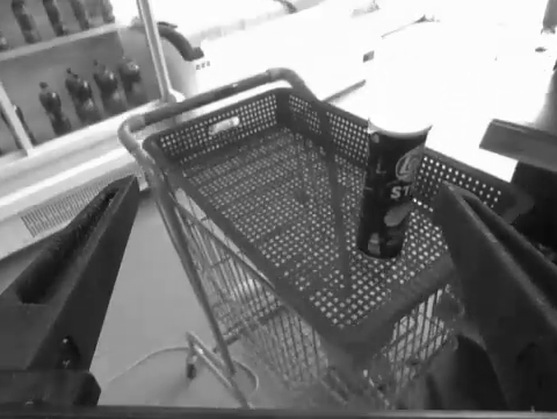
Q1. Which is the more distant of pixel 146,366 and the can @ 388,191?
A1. Pixel 146,366

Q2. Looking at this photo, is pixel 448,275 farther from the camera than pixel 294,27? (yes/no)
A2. No

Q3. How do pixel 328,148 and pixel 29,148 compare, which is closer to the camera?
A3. Pixel 328,148

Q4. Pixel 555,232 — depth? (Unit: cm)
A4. 76.6 cm

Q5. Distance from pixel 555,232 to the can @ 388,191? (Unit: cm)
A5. 51.4 cm

